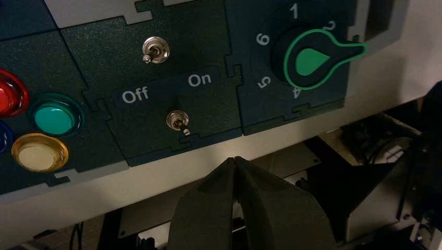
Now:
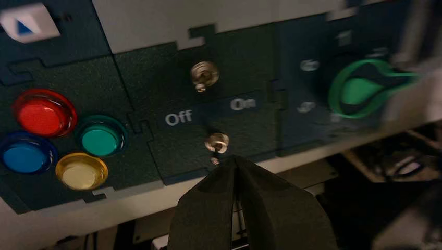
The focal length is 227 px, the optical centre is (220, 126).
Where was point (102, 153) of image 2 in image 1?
[59, 133]
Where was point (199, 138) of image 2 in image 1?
[159, 116]
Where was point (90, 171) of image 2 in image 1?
[48, 151]
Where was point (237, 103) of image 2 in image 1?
[194, 79]
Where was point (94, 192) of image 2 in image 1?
[56, 175]
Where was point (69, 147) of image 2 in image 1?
[23, 127]
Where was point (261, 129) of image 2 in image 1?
[221, 106]
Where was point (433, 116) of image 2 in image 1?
[406, 97]
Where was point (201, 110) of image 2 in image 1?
[158, 86]
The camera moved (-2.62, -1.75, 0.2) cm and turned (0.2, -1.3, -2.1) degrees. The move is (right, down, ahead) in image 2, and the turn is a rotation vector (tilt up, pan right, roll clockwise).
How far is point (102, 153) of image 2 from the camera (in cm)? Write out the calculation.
Match in image 1: (59, 133)
Lens distortion: small
With the camera's turn undone = (59, 133) rotated by (-0.2, 1.3, 2.1) degrees = (66, 128)
Parallax in x = 66 − 102 = -36 px
Pixels from centre = 66 − 220 = -154 px
Depth = (focal length × move right − pixels from centre × move ahead) ÷ parallax = (227 × (-2.62) − (-154) × 0.2) ÷ (-36) = (-594.74 − (-30.8)) ÷ (-36) = -563.94 ÷ (-36) = 15.7 cm
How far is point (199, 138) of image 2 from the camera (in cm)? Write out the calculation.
Match in image 1: (159, 116)
Lens distortion: small
With the camera's turn undone = (159, 116) rotated by (-0.2, 1.3, 2.1) degrees = (165, 115)
Parallax in x = 165 − 199 = -34 px
Pixels from centre = 165 − 220 = -55 px
Depth = (focal length × move right − pixels from centre × move ahead) ÷ parallax = (227 × (-2.62) − (-55) × 0.2) ÷ (-34) = (-594.74 − (-11)) ÷ (-34) = -583.74 ÷ (-34) = 17.2 cm
